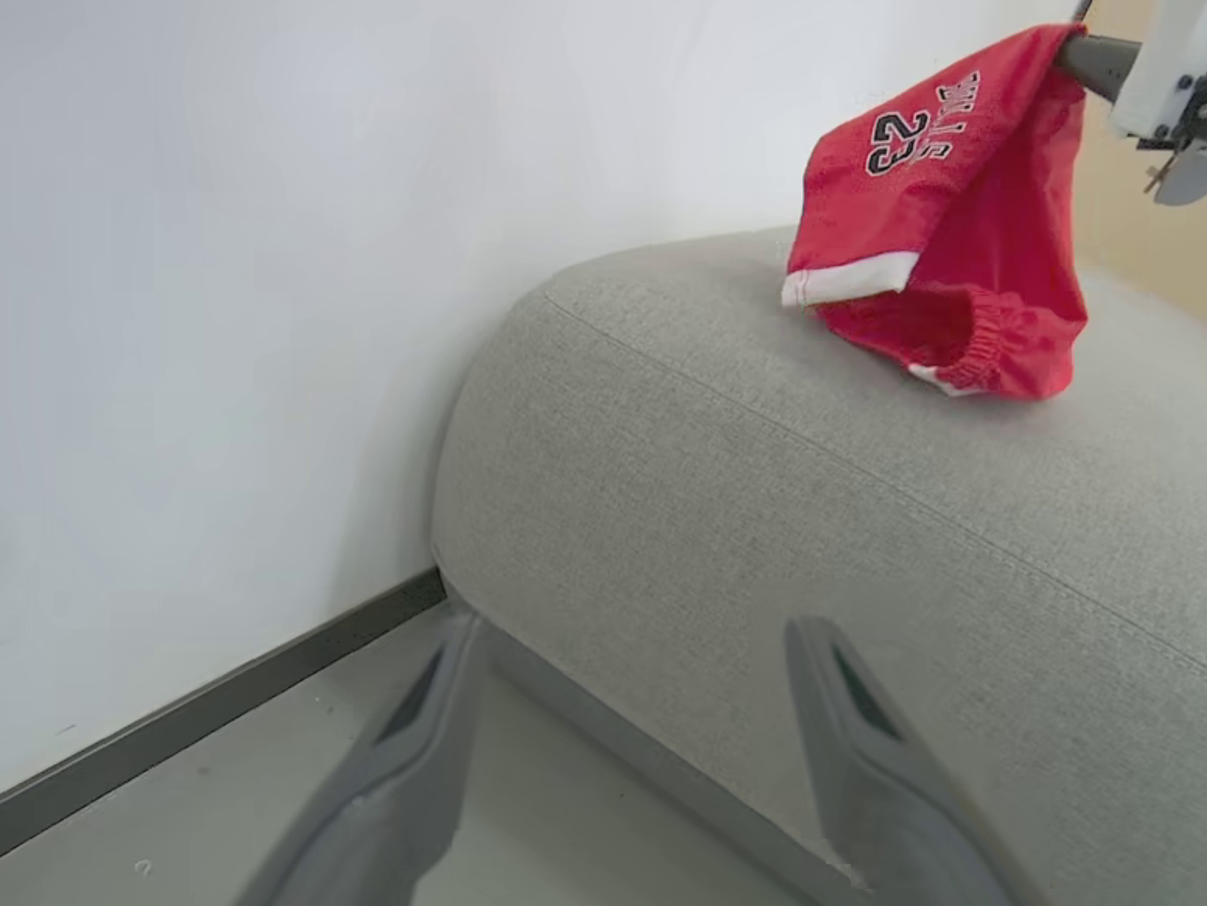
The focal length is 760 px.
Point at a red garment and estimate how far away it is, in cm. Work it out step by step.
Pixel: (932, 254)
Edge pixels: (931, 78), (935, 382)
Size in pixels = sqrt((935 - 931)**2 + (382 - 78)**2) = 304 px
Actual size ~ 15.8 cm
Depth = focal length * actual size / size in pixels = 760 * 15.8 / 304 = 39.5 cm
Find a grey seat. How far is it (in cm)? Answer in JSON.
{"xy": [710, 480], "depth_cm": 42.0}
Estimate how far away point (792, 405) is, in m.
0.413
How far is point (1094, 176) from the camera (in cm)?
153.4
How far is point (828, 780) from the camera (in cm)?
8.8
